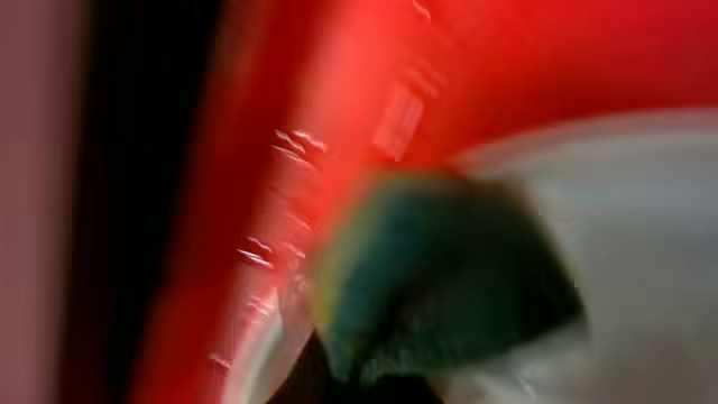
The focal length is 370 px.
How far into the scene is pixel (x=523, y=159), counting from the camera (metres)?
0.088 m
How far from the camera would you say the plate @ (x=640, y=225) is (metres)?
0.087 m
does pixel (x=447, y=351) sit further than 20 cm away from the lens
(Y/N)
N
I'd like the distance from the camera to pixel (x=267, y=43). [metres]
0.084 m
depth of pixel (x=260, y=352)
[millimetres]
109 mm
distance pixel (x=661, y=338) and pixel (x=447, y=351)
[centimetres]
5.4 cm
